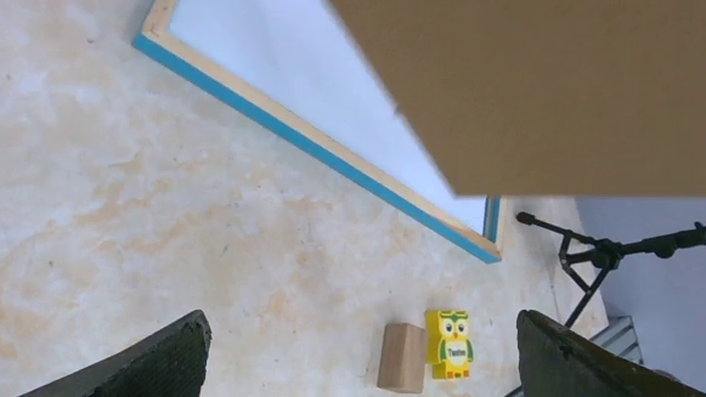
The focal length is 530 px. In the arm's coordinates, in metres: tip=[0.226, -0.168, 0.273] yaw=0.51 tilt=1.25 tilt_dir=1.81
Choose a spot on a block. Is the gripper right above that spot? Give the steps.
Block: pixel (402, 364)
Spot straight below the gripper: (113, 372)
Gap right in the image ≈ 0.239 m
Gap up in the image ≈ 0.016 m
Image right, in the arm's axes = (cos(yaw), sin(yaw)) = (cos(0.51), sin(0.51)) = (0.873, 0.488)
Image up, in the arm's axes = (-sin(yaw), cos(yaw)) = (-0.488, 0.873)
Move = gap right · image right + gap up · image up = 0.239 · (0.873, 0.488) + 0.016 · (-0.488, 0.873) = (0.201, 0.131) m
New position = tip + move = (0.226, -0.168) + (0.201, 0.131) = (0.427, -0.037) m
Distance to move = √(0.201² + 0.131²) = 0.240 m
Lined up (within 0.02 m)? 0.240 ≥ 0.02, so no
